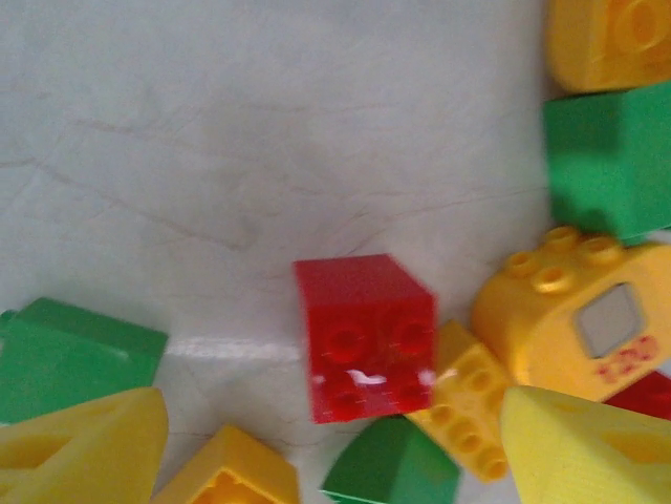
In a left-right mirrored copy of the photo, which side of the green lego at column 66, row 354 is the yellow brick at column 459, row 420 on, right or left? Answer: Left
Would pushing the green brick at column 609, row 141 toward the green lego at column 66, row 354 send it rightward in this image? Answer: No
If you read the image row by row starting at the top edge, which of the yellow brick at column 459, row 420 or the green brick at column 609, row 141 comes up first? Answer: The green brick
If the red lego at column 369, row 312 were pushed directly away from the green brick at column 609, row 141, would it move to the right or left in the image? Answer: Left
